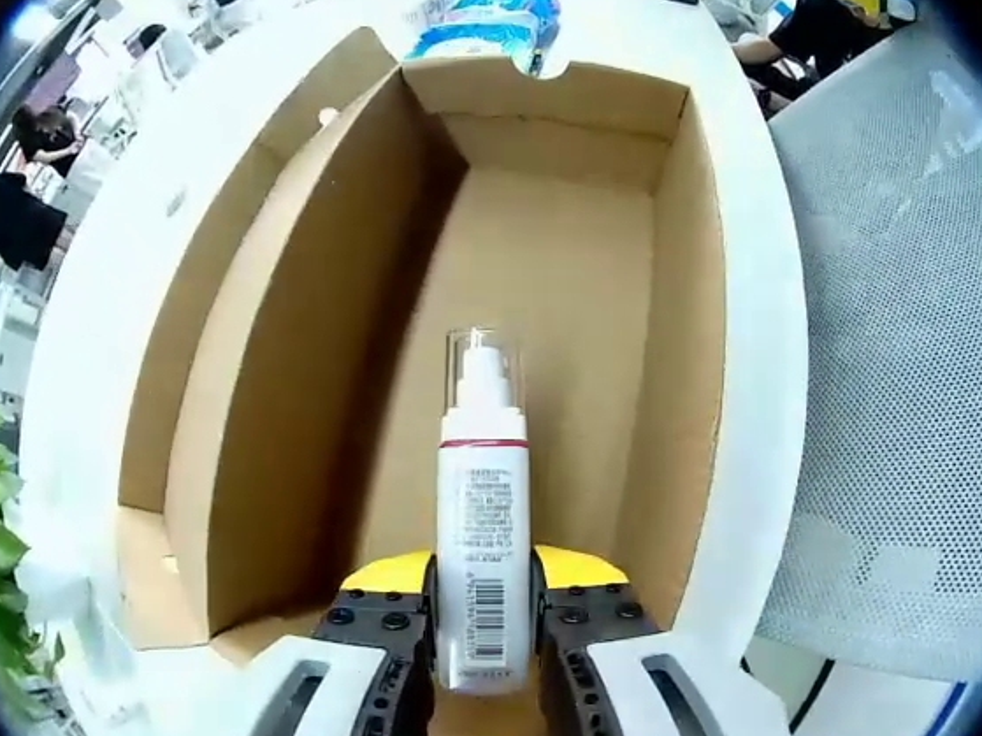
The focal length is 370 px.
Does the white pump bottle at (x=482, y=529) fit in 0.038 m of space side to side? yes
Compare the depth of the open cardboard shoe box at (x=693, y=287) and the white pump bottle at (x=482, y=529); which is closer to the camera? the white pump bottle
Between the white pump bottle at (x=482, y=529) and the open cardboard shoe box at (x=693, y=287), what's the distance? approx. 0.114 m
